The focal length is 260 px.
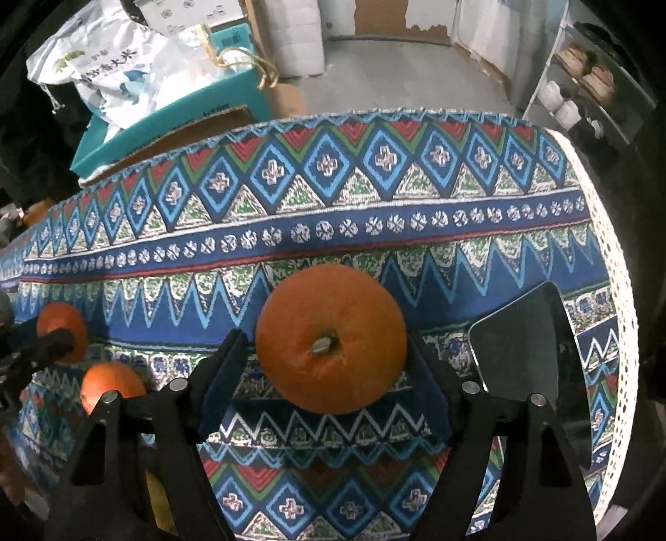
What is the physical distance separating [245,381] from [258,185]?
0.117 m

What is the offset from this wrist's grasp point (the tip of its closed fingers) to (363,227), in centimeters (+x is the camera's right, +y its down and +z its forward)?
(2.2, -6.1, 1.5)

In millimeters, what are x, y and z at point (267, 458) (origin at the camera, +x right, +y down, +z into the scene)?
(-30, 105, 112)

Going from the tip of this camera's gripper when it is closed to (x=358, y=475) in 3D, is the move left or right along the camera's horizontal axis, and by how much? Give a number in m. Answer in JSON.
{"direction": "right", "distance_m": 0.019}

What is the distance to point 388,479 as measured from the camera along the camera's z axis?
10.1cm

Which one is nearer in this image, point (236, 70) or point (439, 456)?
point (439, 456)

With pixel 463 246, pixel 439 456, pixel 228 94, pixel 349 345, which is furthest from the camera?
pixel 228 94

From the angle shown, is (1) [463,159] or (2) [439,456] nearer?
(2) [439,456]

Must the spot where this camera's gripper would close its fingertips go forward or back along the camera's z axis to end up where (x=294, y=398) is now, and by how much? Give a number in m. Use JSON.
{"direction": "back", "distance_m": 0.040}

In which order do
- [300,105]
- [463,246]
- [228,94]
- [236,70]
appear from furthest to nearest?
[300,105] > [228,94] > [236,70] > [463,246]

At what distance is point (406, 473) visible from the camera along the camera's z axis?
0.331 feet

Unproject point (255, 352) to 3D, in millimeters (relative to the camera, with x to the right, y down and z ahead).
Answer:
(-37, 46, 134)

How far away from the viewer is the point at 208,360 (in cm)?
8.6

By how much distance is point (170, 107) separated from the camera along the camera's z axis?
247 mm

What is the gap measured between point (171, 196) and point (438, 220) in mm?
177

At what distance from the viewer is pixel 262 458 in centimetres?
11.3

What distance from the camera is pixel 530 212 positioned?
0.131 meters

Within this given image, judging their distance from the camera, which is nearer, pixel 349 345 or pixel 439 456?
pixel 349 345

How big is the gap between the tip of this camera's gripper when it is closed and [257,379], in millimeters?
43

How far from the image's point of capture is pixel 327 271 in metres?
0.099

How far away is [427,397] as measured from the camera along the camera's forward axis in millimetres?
77

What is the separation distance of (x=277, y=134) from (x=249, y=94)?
0.204m

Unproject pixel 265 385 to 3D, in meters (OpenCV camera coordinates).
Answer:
(-0.031, 0.064, 0.128)

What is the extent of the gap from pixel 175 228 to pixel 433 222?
0.166m

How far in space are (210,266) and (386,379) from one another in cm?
11.8

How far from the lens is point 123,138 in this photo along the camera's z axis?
0.826 ft

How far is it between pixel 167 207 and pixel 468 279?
20.1 cm
